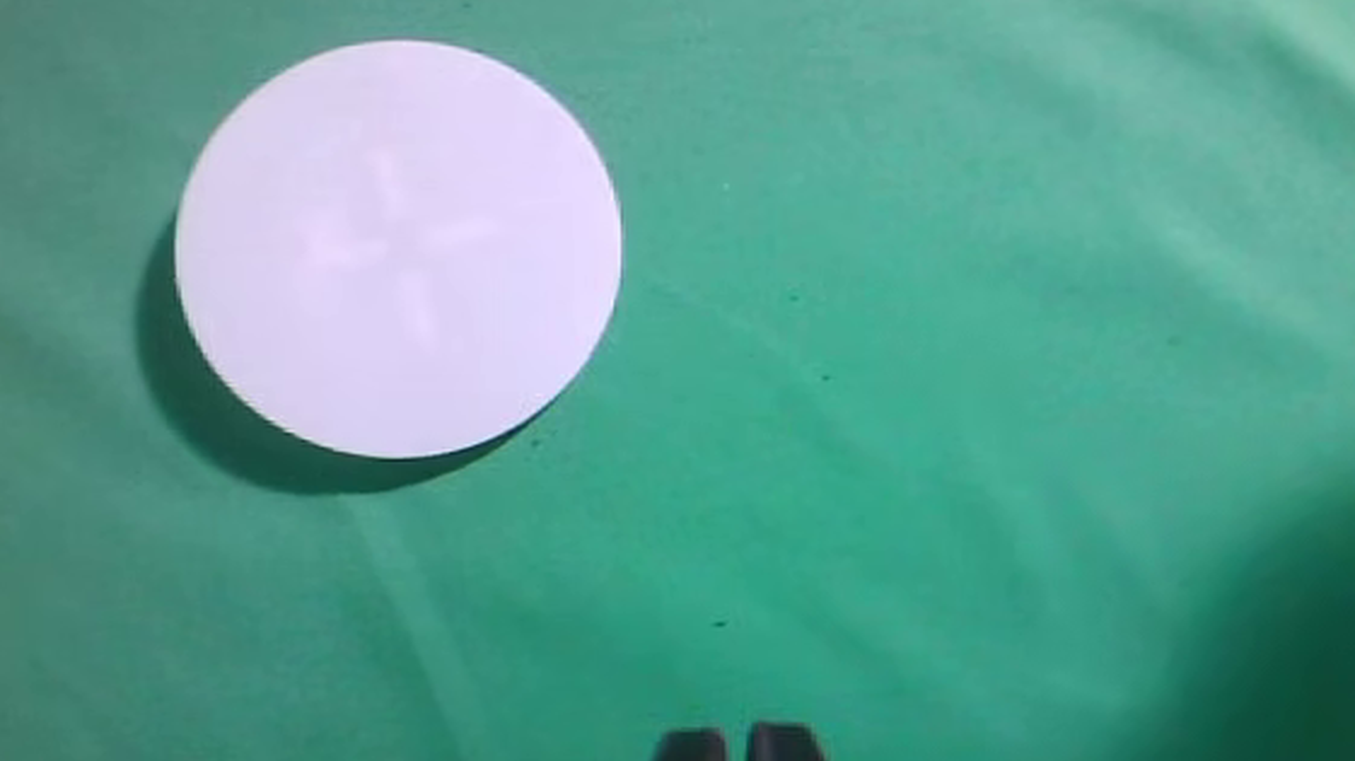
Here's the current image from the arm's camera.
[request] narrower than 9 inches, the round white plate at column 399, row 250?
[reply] Yes
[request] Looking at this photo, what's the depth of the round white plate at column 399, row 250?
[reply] 32.6 centimeters
